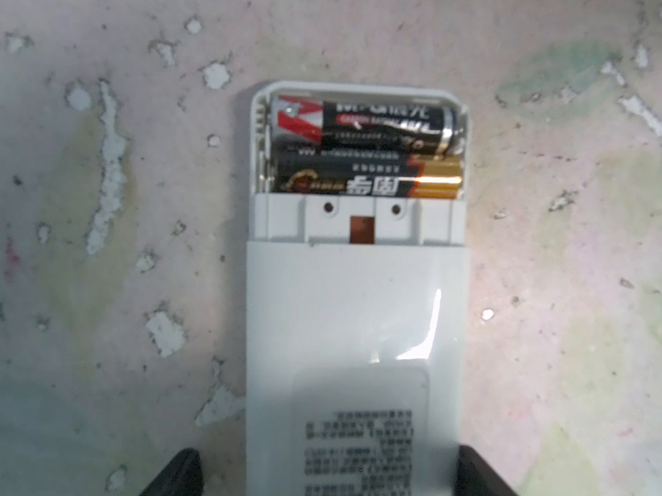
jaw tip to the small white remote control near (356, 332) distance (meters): 0.04
